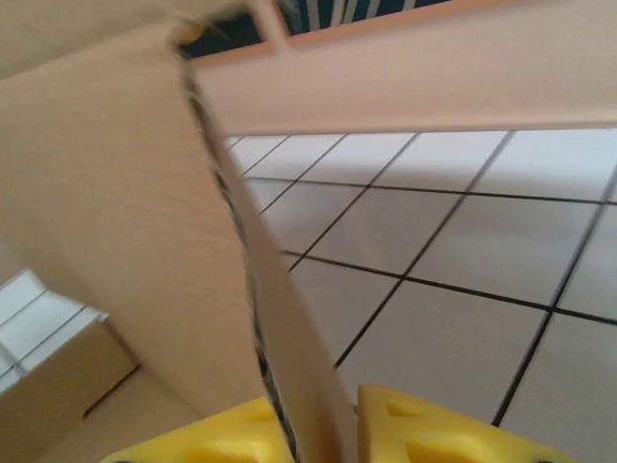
### How far is point (65,461) from point (596,204) in cm?
38.9

### How far away from the viewer does point (320,202) sit in cm?
47.0

### Which object lies further away from the lens, point (316,217) or point (596,204)?
point (316,217)

